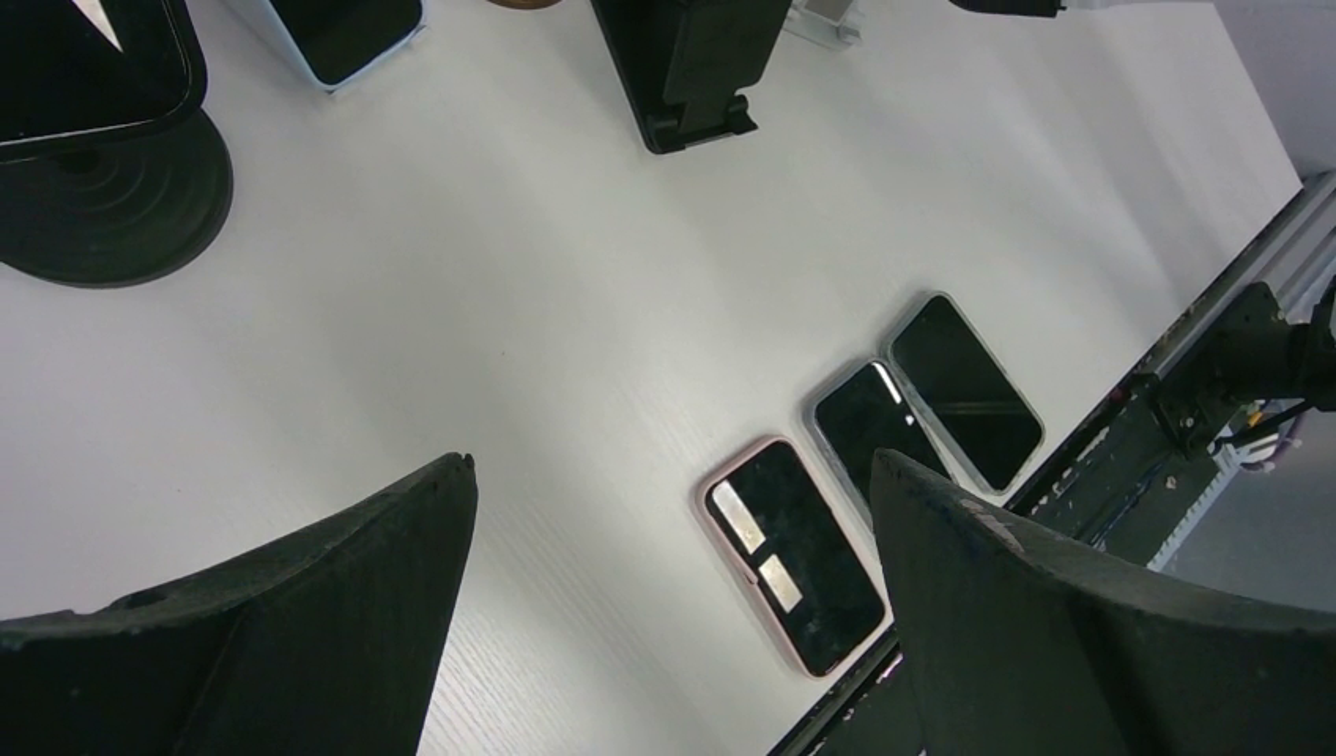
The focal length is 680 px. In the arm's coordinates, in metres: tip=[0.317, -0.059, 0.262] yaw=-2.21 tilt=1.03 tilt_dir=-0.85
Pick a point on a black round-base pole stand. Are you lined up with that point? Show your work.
Black round-base pole stand: pixel (114, 211)
Spot straight below the gripper: (530, 460)
Offset right in the image ~ -0.196 m
Offset up in the image ~ 0.118 m
Image right, in the arm's axes = (cos(yaw), sin(yaw)) = (cos(-2.21), sin(-2.21)) = (-0.597, -0.803)
Image up, in the arm's axes = (-sin(yaw), cos(yaw)) = (0.803, -0.597)
Move = offset right * image right + offset up * image up = -0.196 * (-0.597, -0.803) + 0.118 * (0.803, -0.597) = (0.212, 0.087) m
Goal = tip + move = (0.317, -0.059) + (0.212, 0.087) = (0.529, 0.028) m
Length of the move = sqrt(0.212**2 + 0.087**2) = 0.229 m
Lined up (within 0.02 m)? 0.229 >= 0.02, so no
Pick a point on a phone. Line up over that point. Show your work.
Phone: pixel (763, 504)
Spot straight below the gripper: (530, 460)
Offset right in the image ~ 0.144 m
Offset up in the image ~ -0.029 m
Image right, in the arm's axes = (cos(yaw), sin(yaw)) = (cos(-2.21), sin(-2.21)) = (-0.597, -0.803)
Image up, in the arm's axes = (-sin(yaw), cos(yaw)) = (0.803, -0.597)
Move = offset right * image right + offset up * image up = 0.144 * (-0.597, -0.803) + (-0.029) * (0.803, -0.597) = (-0.109, -0.098) m
Goal = tip + move = (0.317, -0.059) + (-0.109, -0.098) = (0.208, -0.157) m
Length of the move = sqrt((-0.109)**2 + (-0.098)**2) = 0.147 m
Lined up before the move (within 0.02 m)? 0.147 >= 0.02, so no
